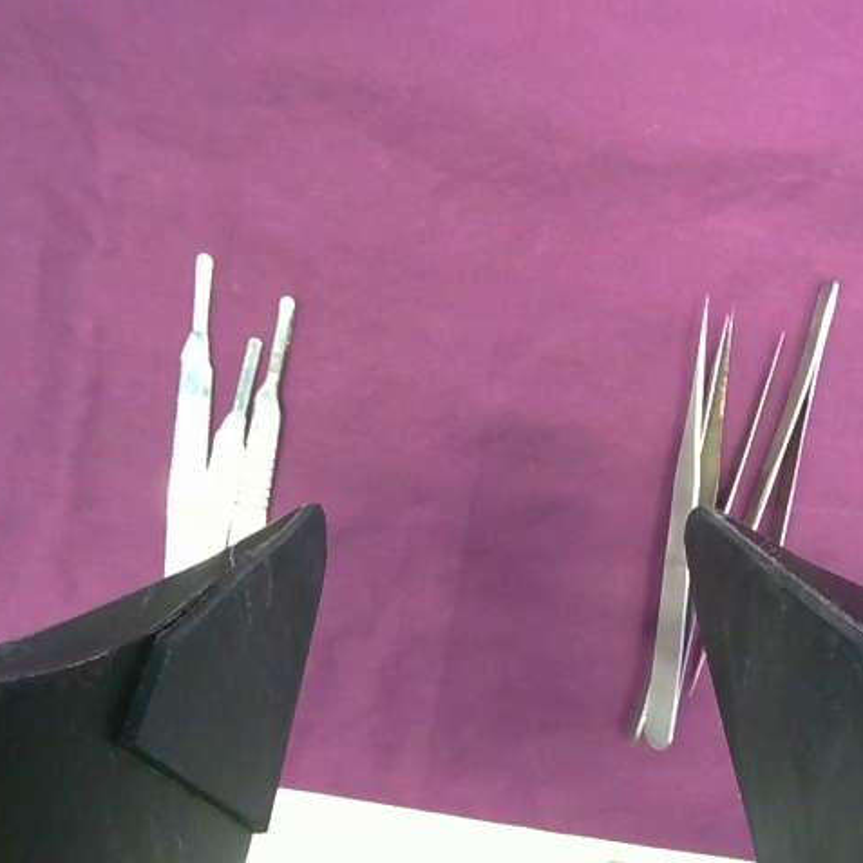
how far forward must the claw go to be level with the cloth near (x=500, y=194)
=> 106 mm
